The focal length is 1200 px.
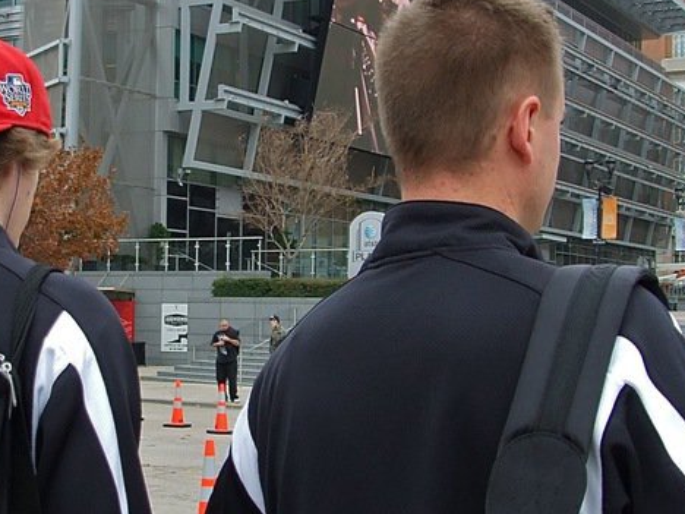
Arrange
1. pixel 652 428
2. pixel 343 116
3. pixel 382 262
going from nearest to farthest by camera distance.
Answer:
pixel 652 428
pixel 382 262
pixel 343 116

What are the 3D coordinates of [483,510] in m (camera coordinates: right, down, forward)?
(0.19, 0.35, 1.67)

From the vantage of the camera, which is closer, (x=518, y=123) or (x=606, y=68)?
(x=518, y=123)

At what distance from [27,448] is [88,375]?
15 cm

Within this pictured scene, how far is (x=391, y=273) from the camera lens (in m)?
1.88

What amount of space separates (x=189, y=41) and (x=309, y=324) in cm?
4165

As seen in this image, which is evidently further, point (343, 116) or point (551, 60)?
point (343, 116)

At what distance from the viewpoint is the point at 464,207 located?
1.88 m

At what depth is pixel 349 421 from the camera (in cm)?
181

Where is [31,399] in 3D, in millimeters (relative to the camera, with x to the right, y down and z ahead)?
(-506, 231, 1925)

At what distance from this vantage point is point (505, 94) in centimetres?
196

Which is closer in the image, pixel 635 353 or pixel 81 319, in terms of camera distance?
pixel 635 353

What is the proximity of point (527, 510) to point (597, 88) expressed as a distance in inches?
2848

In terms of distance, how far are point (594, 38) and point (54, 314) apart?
72.5 metres

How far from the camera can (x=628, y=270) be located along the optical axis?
5.68 ft

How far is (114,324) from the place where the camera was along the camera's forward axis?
6.65 feet

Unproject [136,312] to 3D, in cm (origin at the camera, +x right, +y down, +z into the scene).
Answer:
(-648, 175, 3743)

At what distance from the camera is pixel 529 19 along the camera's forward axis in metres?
1.97

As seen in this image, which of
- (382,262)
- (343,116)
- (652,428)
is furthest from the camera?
(343,116)

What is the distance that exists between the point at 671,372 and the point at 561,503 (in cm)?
24

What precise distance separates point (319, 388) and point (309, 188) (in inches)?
1507

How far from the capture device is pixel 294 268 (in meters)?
37.1

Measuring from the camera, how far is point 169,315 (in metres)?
36.5
